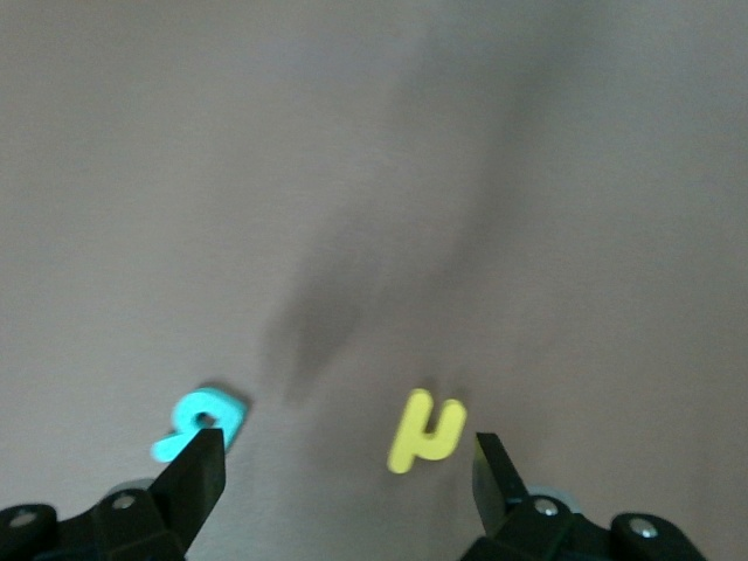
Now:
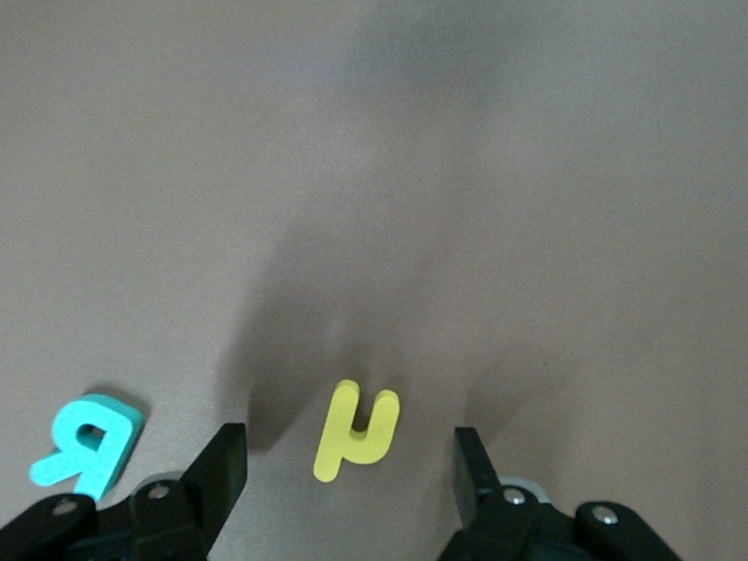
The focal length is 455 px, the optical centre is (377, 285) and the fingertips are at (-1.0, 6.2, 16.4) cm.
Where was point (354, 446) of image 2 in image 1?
[424, 445]
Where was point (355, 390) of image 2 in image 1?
[427, 398]
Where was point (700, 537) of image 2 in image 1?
[702, 531]
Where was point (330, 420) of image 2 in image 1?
[403, 421]
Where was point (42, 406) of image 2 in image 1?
[163, 395]
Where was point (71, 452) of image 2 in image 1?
[188, 435]
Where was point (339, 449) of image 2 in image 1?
[411, 446]
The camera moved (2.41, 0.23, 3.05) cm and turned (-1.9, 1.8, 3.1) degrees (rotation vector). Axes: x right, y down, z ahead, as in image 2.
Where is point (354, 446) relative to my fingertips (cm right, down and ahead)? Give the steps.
In image 1: (424, 445)
Lens distortion: small
Corrected for the turn = (424, 445) rotated by (1.9, -1.8, -3.1) degrees = (417, 425)
Shift in x = 417 - 354 = 63 px
Pixels from centre = 417 - 377 = 40 px
Depth = (focal length * move right - pixels from centre * move ahead) / shift = (455 * 2.41 - 40 * 3.05) / 63 = (1096.55 - 122) / 63 = 974.55 / 63 = 15.5 cm
Right of the camera = (x - centre x) * depth / focal length = (354 - 377) * 15.5 / 455 = -0.8 cm
Down from the camera = (y - centre y) * depth / focal length = (446 - 285) * 15.5 / 455 = 5.5 cm
Offset = (right, down, depth) - fingertips = (-0.8, 5.5, 15.5) - (-1.0, 6.2, 16.4) = (0.2, -0.7, -0.9) cm
Is that point where the fingertips would close? yes
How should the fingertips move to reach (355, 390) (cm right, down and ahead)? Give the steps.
In image 1: (427, 398)
Lens distortion: small
Corrected for the turn = (427, 398) rotated by (1.9, -1.8, -3.1) degrees = (418, 379)
Shift in x = 418 - 355 = 63 px
Pixels from centre = 418 - 377 = 41 px
Depth = (focal length * move right - pixels from centre * move ahead) / shift = (455 * 2.41 - 41 * 3.05) / 63 = (1096.55 - 125.05) / 63 = 971.5 / 63 = 15.4 cm
Right of the camera = (x - centre x) * depth / focal length = (355 - 377) * 15.4 / 455 = -0.7 cm
Down from the camera = (y - centre y) * depth / focal length = (390 - 285) * 15.4 / 455 = 3.6 cm
Offset = (right, down, depth) - fingertips = (-0.7, 3.6, 15.4) - (-1.0, 6.2, 16.4) = (0.3, -2.6, -1.0) cm
Is that point where the fingertips would close? no
